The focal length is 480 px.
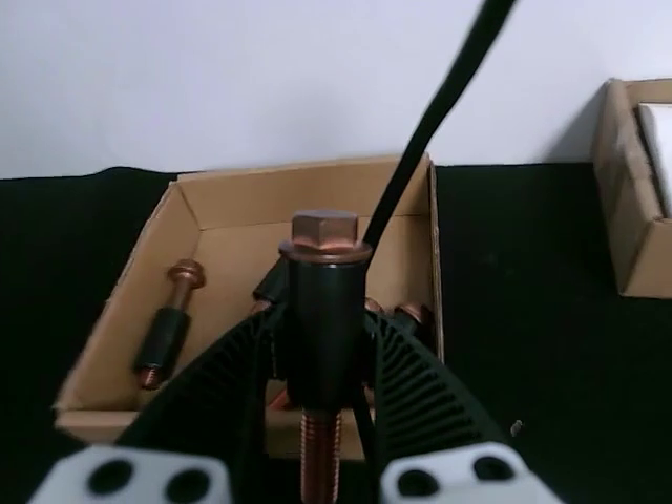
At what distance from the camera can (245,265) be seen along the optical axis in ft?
1.194

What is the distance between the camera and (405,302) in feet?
0.971

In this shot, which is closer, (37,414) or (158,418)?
(158,418)

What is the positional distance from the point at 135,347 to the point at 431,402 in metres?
0.262

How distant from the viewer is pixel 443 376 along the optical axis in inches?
3.89

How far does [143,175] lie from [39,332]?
0.190 m

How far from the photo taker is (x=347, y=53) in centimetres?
33.8

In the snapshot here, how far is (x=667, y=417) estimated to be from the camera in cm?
21.5

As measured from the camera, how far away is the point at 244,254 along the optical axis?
14.67 inches

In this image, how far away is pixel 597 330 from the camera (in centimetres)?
25.6

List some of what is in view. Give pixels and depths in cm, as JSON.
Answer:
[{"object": "cardboard box", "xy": [243, 195], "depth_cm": 37.4}, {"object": "upright sleeved bolt", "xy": [324, 284], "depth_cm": 10.9}]

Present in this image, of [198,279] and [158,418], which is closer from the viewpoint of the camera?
[158,418]

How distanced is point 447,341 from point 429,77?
18.5 cm

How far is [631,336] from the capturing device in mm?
248

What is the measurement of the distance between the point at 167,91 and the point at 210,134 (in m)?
0.048

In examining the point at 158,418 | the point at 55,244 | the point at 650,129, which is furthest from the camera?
the point at 55,244

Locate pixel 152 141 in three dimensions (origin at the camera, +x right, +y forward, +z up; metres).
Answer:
(-0.163, 0.437, 0.095)

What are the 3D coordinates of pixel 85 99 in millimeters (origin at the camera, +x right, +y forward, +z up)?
(-216, 422, 128)
